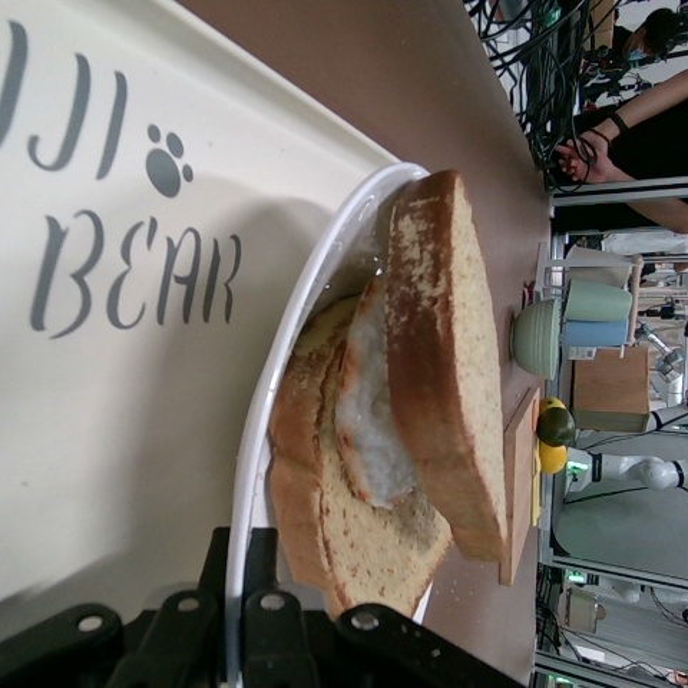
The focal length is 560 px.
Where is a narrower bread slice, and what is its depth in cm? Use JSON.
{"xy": [443, 351], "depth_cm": 13.8}
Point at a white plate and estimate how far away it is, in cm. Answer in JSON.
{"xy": [346, 258], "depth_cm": 17.2}
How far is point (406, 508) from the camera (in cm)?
22.5
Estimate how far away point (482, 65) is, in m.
0.553
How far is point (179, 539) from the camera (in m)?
0.171
